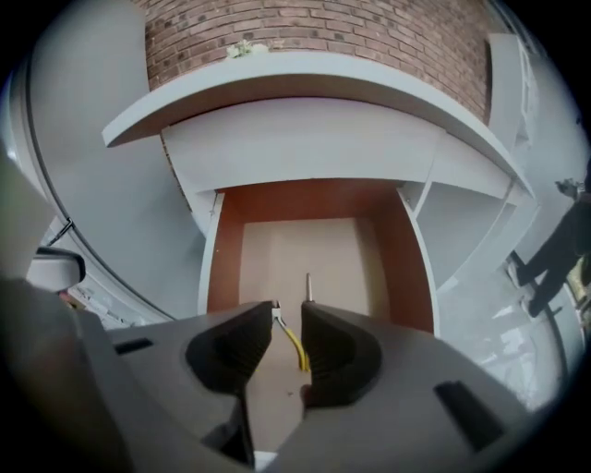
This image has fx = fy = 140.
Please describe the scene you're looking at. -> My dark gripper jaws are reaching over an open drawer with a reddish-brown interior, in a white piece of furniture. Something yellow and a thin metallic item can be seen near the jaw tips. A brick-patterned surface is behind the furniture, and part of a person is visible at the right.
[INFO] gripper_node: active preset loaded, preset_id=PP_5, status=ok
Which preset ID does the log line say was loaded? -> The log line says the loaded preset ID is PP_5.
I'd like the distance from the camera to the point at (307, 286). Reply in plain English. -> I'd estimate 23.5cm.
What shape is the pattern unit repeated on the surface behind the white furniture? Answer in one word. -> Rectangular
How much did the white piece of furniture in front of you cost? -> I can't tell what the furniture cost from a photo.
